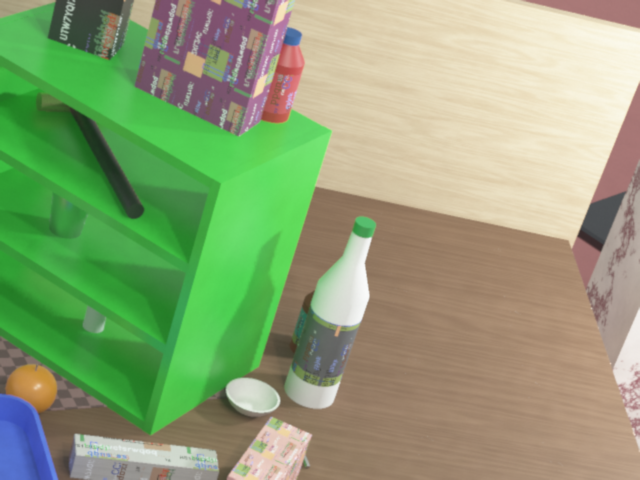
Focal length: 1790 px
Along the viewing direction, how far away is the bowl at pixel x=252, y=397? ~2.59 meters.
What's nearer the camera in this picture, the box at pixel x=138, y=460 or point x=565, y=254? The box at pixel x=138, y=460.
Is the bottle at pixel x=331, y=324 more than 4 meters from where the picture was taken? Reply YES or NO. NO.
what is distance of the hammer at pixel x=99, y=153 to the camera ~2.48 meters.
